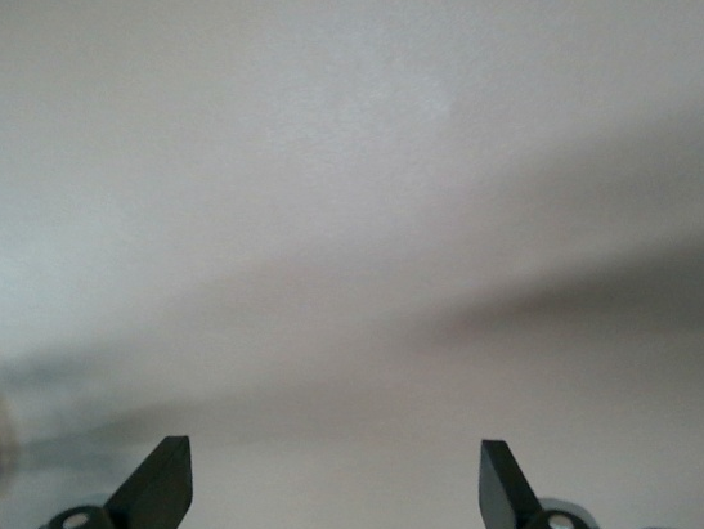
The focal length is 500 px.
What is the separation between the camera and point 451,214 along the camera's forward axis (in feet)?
0.959

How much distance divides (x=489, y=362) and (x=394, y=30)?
0.204m

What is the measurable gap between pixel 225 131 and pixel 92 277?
169 millimetres

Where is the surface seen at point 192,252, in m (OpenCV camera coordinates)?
(-0.113, -0.008, 0.358)

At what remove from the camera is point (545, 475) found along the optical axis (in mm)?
314

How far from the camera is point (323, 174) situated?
31.2 cm

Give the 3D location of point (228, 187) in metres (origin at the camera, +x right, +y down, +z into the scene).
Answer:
(-0.082, -0.051, 0.335)

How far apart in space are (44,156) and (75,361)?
16.8cm

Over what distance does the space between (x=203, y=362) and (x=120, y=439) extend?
126 millimetres

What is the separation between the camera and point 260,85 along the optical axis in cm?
31.0

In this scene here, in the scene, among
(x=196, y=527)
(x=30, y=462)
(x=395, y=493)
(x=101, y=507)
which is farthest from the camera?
(x=30, y=462)

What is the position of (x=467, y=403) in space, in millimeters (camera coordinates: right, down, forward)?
(75, 90, 319)

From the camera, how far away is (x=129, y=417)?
420 mm

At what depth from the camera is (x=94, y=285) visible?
39.5 cm

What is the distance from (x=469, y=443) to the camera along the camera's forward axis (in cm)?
32.6

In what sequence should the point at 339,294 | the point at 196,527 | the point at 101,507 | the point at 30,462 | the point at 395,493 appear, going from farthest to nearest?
1. the point at 30,462
2. the point at 196,527
3. the point at 395,493
4. the point at 339,294
5. the point at 101,507

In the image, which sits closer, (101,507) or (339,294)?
(101,507)

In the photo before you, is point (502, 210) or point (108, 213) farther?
point (108, 213)

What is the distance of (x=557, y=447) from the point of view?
0.307 metres

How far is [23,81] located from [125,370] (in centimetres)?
22.7

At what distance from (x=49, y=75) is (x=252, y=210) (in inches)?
7.03

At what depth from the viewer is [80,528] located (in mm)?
105

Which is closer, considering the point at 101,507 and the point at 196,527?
the point at 101,507
